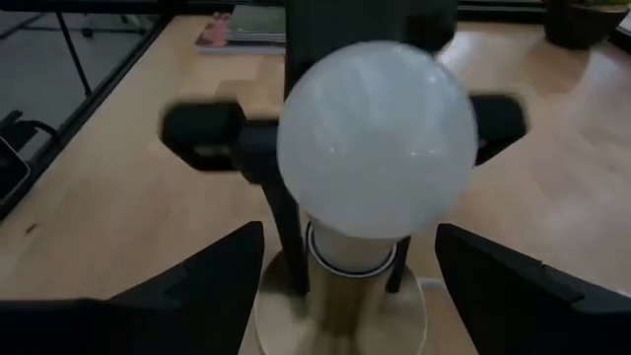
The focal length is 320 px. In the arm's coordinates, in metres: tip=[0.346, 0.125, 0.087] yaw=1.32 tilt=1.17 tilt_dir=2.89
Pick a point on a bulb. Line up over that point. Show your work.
Bulb: pixel (375, 139)
Going straight down, the gripper lands at: (343, 280)
Gap right in the image ≈ 0.003 m
Gap up in the image ≈ 0.000 m
Image right, in the arm's axes = (cos(yaw), sin(yaw)) = (cos(1.32), sin(1.32)) = (0.248, 0.969)
Image up, in the arm's axes = (-sin(yaw), cos(yaw)) = (-0.969, 0.248)
Move = gap right × image right + gap up × image up = 0.003 × (0.248, 0.969) + 0.000 × (-0.969, 0.248) = (0.001, 0.003) m
Goal = tip + move = (0.346, 0.125) + (0.001, 0.003) = (0.347, 0.128) m
Distance to move = √(0.001² + 0.003²) = 0.003 m
Lined up before the move (within 0.02 m)? 0.003 < 0.02, so yes
